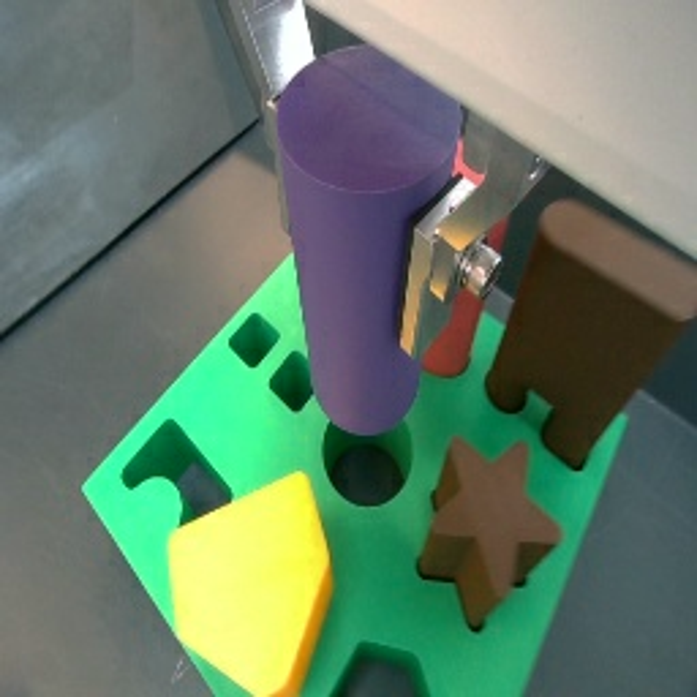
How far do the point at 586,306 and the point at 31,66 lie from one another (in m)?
0.456

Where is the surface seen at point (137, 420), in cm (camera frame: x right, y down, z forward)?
(-15.3, 4.1, 31.8)

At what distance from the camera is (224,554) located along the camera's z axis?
0.174 metres

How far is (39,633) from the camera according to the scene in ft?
0.843

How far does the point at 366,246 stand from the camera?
0.406 ft

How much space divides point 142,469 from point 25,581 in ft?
0.324

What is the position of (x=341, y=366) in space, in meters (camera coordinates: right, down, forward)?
(0.000, 0.005, 0.165)

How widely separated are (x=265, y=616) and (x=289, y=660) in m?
0.015

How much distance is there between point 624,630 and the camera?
0.245 metres

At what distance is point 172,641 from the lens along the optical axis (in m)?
0.252

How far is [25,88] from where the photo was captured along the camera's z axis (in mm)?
367

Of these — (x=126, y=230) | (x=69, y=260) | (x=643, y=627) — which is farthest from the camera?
(x=126, y=230)

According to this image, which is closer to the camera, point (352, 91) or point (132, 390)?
point (352, 91)

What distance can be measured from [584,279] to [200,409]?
0.700 feet

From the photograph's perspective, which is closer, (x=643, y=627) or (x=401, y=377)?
(x=401, y=377)

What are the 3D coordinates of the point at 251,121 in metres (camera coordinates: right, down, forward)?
(-0.099, -0.190, 0.471)

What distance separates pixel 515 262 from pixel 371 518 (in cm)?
20.7

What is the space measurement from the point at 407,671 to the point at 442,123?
8.41 inches

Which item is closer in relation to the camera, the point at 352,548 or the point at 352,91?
the point at 352,91

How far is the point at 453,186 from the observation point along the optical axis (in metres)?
0.121

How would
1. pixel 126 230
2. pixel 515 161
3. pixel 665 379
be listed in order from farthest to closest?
pixel 126 230
pixel 665 379
pixel 515 161

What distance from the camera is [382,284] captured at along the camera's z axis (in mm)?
135

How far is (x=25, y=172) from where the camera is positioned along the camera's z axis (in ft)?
1.196
